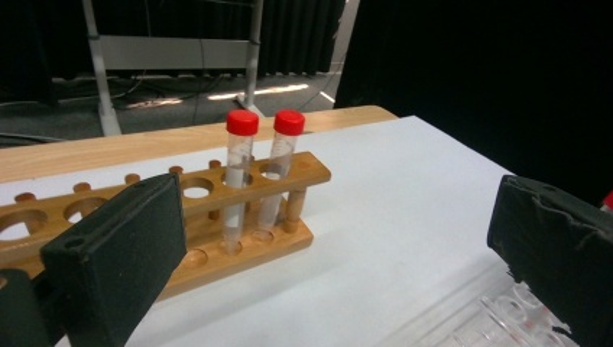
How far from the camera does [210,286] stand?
0.245 meters

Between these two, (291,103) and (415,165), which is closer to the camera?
(415,165)

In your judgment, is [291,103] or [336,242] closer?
[336,242]

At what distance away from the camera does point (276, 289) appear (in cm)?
25.5

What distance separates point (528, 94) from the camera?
0.930m

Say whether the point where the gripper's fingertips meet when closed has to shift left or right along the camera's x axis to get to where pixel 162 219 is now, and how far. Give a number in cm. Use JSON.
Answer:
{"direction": "left", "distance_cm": 4.6}

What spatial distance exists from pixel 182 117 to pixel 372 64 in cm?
102.1

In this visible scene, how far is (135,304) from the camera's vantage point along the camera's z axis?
6.8 centimetres

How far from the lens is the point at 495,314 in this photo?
0.899ft

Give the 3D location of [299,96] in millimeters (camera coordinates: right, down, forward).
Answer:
(-46, -554, 2237)

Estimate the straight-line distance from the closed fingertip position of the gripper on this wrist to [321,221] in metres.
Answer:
0.222

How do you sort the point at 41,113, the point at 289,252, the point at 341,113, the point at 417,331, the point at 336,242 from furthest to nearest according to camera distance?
the point at 41,113 > the point at 341,113 > the point at 336,242 > the point at 289,252 > the point at 417,331

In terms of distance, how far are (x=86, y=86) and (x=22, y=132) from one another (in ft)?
1.730

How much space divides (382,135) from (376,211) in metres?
0.209

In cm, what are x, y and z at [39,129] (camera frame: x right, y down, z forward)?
(-117.2, -19.6, 136.8)

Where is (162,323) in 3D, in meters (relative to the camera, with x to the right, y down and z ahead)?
(-0.100, 0.104, 0.216)

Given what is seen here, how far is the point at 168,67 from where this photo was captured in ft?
5.126

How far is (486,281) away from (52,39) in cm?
212.9

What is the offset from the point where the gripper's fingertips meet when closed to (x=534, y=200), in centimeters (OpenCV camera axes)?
(4.4, -0.1, -4.0)

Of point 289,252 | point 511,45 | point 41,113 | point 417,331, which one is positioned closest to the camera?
point 417,331

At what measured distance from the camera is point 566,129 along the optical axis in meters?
0.854

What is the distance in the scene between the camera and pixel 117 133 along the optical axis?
139.1 centimetres

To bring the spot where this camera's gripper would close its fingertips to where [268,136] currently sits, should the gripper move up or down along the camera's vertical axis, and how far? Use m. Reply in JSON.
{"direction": "up", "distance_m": 0.066}

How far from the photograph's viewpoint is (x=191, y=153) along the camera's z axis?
385mm

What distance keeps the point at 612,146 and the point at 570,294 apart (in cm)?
99.6

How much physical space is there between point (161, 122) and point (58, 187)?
1.434m

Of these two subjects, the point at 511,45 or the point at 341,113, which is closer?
the point at 341,113
